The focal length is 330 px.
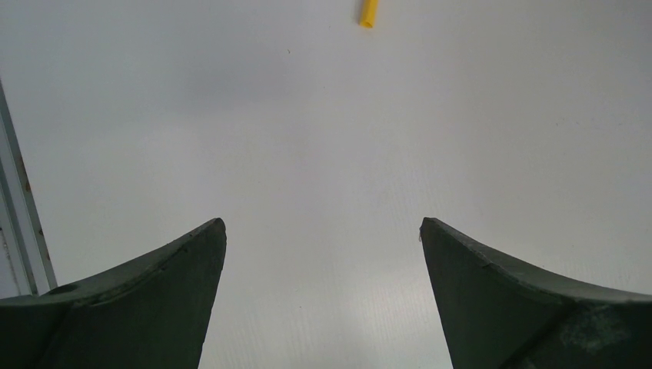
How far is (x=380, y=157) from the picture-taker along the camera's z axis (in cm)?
31.1

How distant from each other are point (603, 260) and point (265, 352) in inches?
14.03

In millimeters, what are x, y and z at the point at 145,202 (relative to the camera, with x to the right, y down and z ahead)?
(-161, 15, 290)

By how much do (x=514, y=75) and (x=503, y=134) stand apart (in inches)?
2.28

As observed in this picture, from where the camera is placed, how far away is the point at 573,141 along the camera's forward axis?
33.0 cm

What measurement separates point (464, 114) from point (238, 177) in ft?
0.727

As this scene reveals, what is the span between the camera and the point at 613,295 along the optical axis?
0.062 meters

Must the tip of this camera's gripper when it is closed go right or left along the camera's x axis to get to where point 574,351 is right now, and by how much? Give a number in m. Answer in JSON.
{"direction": "right", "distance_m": 0.047}

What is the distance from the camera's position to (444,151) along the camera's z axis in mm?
317

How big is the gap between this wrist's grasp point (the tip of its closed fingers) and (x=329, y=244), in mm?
165

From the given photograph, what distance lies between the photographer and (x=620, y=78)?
33.2 centimetres

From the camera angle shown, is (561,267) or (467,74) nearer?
(467,74)

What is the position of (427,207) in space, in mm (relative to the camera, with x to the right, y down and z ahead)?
(96, 21, 318)

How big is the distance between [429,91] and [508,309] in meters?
0.267

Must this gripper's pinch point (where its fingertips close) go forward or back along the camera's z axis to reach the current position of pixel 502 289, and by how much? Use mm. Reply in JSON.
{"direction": "back", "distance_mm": 68}

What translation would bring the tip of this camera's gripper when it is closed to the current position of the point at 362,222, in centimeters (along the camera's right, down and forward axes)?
(3.4, 1.7, 16.3)

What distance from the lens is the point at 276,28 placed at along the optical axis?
0.294 metres

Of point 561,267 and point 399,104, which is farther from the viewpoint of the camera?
point 561,267

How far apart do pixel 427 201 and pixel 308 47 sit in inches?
7.14

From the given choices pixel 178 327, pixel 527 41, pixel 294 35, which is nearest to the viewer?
pixel 178 327

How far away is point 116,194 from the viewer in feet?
0.942

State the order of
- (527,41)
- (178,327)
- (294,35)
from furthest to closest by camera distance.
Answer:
(527,41) > (294,35) > (178,327)

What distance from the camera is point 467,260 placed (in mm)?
101

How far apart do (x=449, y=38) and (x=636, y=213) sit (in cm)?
26.8

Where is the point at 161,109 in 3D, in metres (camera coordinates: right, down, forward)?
(-0.145, -0.067, 0.288)

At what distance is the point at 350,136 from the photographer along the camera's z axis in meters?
0.306

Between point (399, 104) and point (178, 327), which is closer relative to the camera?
point (178, 327)
